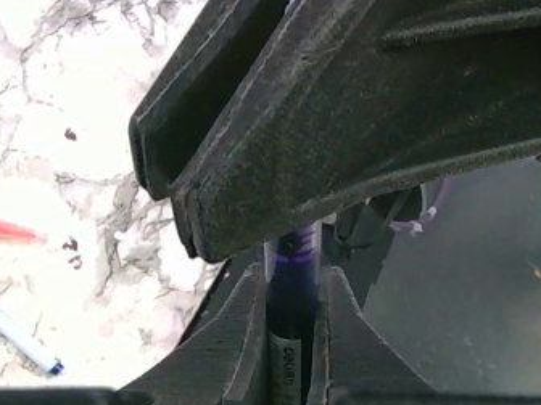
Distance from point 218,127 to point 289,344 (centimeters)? About 4.8 centimeters, straight-line.
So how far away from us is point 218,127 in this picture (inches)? The depth is 3.2 inches.
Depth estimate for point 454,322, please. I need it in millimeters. Point 454,322 sits about 598 millimeters away.
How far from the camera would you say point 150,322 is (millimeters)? The camera is 422 millimeters from point 150,322.
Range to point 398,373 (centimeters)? Estimated at 8.2 centimeters.
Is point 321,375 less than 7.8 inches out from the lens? Yes
